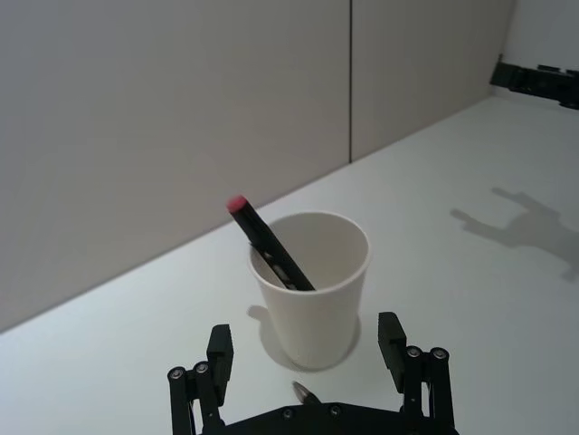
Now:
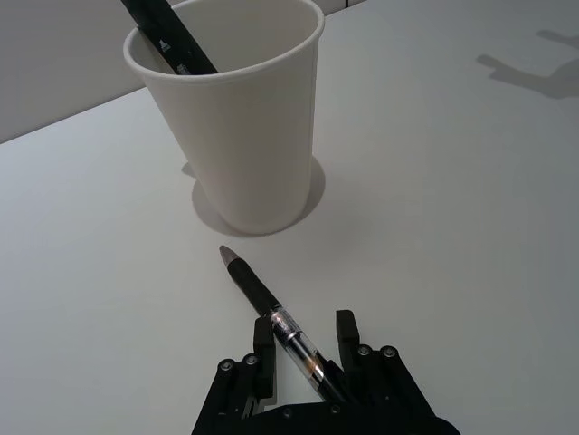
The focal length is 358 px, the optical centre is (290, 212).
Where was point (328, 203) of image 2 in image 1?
[363, 343]
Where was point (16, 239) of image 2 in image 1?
[127, 378]
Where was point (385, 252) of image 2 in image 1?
hidden
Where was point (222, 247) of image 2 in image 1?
[295, 383]
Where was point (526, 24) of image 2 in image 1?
[483, 181]
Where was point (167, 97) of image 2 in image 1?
[279, 299]
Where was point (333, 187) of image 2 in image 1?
[364, 329]
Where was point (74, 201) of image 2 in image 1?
[165, 342]
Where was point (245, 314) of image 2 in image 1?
out of view
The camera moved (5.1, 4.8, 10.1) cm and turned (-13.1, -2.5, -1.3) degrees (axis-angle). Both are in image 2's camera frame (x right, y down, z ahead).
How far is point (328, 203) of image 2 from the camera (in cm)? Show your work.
In image 1: (363, 343)
Lens distortion: small
Without the rotation = (363, 343) rotated by (13.1, 2.5, 1.3) degrees = (373, 258)
Disparity in y = 258 - 203 = 55 px
Pixels from centre = 258 - 212 = 46 px
Depth = (focal length · move down - pixels from centre · move ahead) / disparity = (358 · 4.8 - 46 · 10.1) / 55 = (1718.4 - 464.6) / 55 = 1253.8 / 55 = 22.8 cm
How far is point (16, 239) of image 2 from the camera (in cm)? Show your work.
In image 1: (127, 378)
Lens distortion: small
Without the rotation = (127, 378) rotated by (13.1, 2.5, 1.3) degrees = (154, 282)
Disparity in x = 154 - 16 = 138 px
Pixels from centre = 154 - 290 = -136 px
Depth = (focal length · move right - pixels from centre · move ahead) / disparity = (358 · 5.1 - (-136) · 10.1) / 138 = (1825.8 - (-1373.6)) / 138 = 3199.4 / 138 = 23.2 cm
